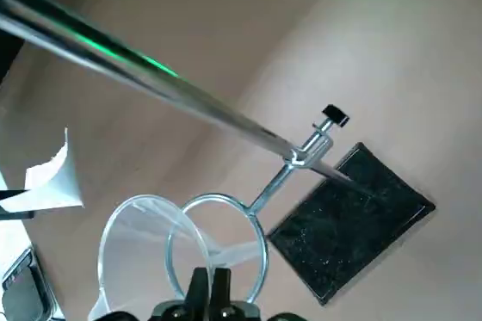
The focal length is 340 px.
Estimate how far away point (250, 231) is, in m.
0.565
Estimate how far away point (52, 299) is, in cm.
79.2
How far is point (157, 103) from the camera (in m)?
0.713
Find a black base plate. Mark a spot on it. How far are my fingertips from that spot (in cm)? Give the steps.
Where the fingertips would meet: at (213, 286), depth ≈ 15.6 cm
Black base plate: at (337, 231), depth ≈ 48.3 cm
Ahead = object depth − fingertip depth = 48.3 − 15.6 = 32.7 cm
Right of the fingertips ≈ 16.2 cm
Down from the fingertips ≈ 2.7 cm
Straight-line distance = √(ahead² + right² + down²) = √(32.7² + 16.2² + 2.7²) = 36.6 cm
